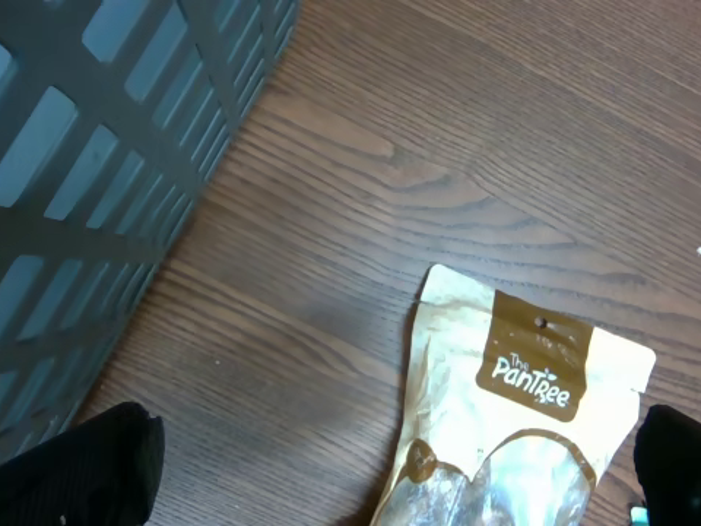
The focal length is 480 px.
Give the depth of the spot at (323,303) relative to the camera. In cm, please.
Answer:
28.9 centimetres.
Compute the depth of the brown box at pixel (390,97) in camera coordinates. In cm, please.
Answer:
Not found.
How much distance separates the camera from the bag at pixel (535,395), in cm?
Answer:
27.1 centimetres.
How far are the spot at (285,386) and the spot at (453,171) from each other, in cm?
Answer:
16.8 centimetres.
